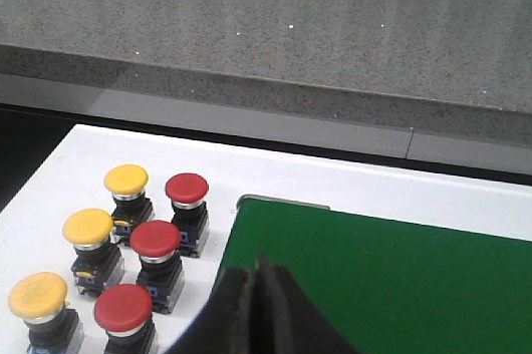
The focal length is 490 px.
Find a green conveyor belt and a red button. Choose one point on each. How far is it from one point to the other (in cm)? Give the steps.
Green conveyor belt: at (464, 313), depth ~ 34.6 cm
Red button: at (122, 308), depth ~ 33.7 cm
Gap in the image plane ~ 23.6 cm
Depth gap = 34.6 - 33.7 = 0.9 cm
Distance = sqrt(gap in the image plane**2 + depth gap**2) = sqrt(23.6**2 + 0.9**2) = 23.6 cm
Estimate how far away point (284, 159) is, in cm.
59.1
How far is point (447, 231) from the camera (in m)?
0.408
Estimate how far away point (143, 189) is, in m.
0.444
